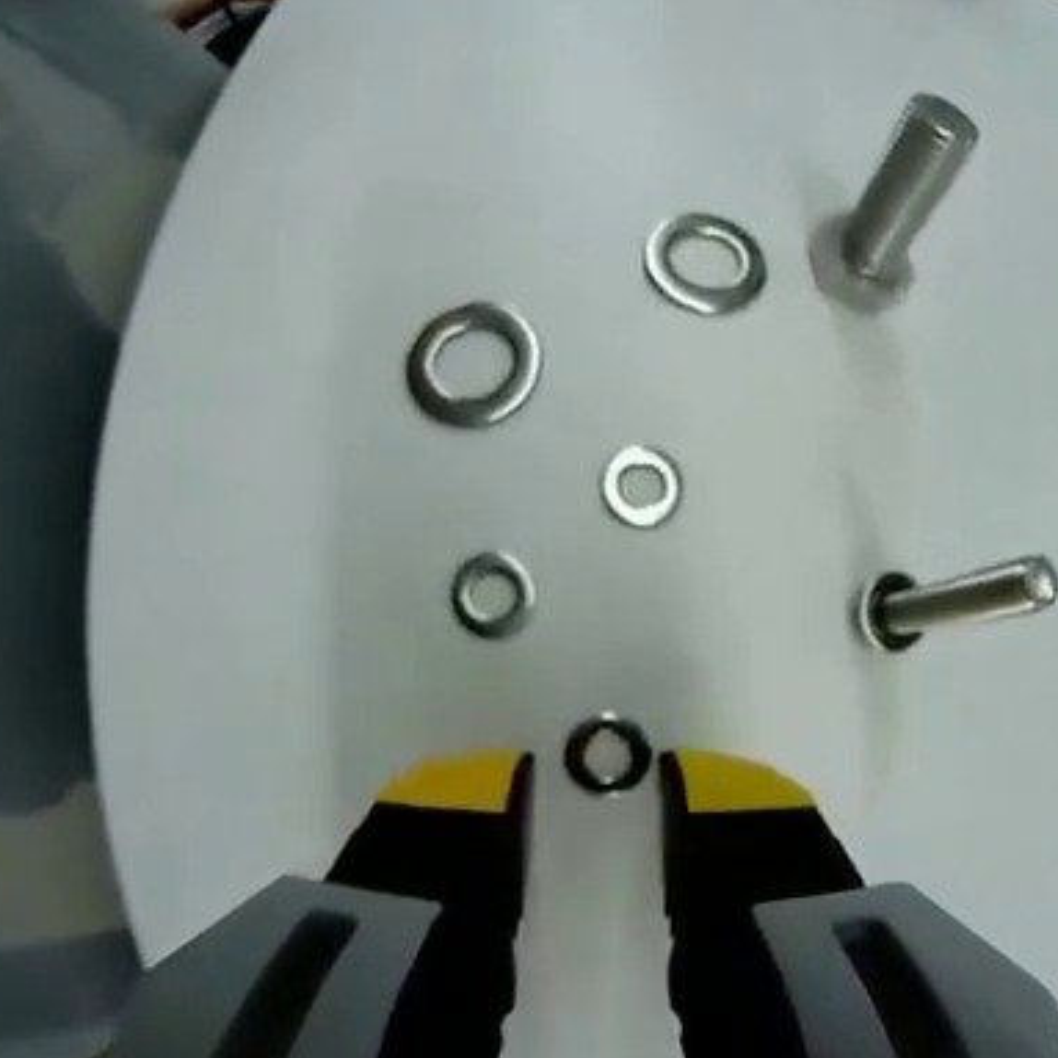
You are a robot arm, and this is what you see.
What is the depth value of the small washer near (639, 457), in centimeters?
14.0
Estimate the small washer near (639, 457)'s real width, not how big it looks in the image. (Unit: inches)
0.7
